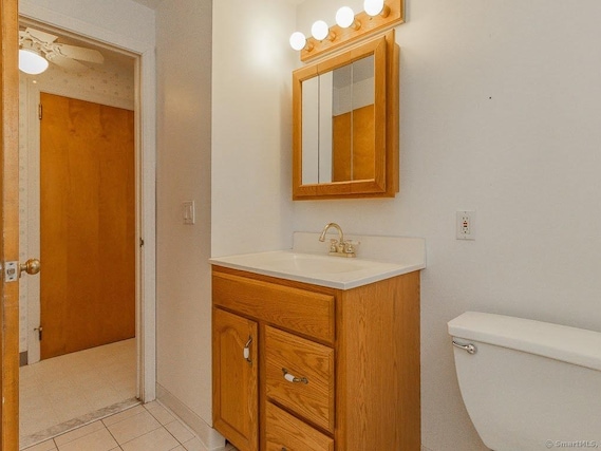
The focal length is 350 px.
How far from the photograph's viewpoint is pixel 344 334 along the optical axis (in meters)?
1.08

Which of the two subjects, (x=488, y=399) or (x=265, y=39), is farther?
(x=265, y=39)

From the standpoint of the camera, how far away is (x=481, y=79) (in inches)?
50.2

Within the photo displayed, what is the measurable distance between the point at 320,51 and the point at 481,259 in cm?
125

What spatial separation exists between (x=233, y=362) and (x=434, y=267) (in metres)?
0.93

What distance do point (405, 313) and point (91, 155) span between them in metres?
2.59

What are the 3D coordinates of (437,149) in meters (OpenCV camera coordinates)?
(0.56, -0.31, 1.39)

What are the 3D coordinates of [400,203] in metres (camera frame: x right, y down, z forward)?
(0.44, -0.10, 1.50)

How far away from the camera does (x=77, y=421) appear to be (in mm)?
1793

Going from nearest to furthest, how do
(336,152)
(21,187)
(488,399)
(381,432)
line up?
(488,399)
(381,432)
(336,152)
(21,187)

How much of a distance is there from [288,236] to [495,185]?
3.51ft

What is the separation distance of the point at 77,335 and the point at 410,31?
2998mm

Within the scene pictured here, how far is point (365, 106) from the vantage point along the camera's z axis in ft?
5.08

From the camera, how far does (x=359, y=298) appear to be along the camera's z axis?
113 cm

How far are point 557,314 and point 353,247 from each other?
808 mm

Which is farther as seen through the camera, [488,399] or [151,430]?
[151,430]

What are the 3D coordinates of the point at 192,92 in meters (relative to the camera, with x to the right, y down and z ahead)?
(-0.53, -0.66, 1.72)

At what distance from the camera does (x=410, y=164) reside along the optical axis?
4.83 feet

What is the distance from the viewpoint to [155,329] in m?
2.04

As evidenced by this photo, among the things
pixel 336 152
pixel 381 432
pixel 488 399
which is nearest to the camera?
pixel 488 399

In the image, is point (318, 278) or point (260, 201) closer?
point (318, 278)

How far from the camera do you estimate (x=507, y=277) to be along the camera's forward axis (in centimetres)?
122

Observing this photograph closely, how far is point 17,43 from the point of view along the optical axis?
2.83ft
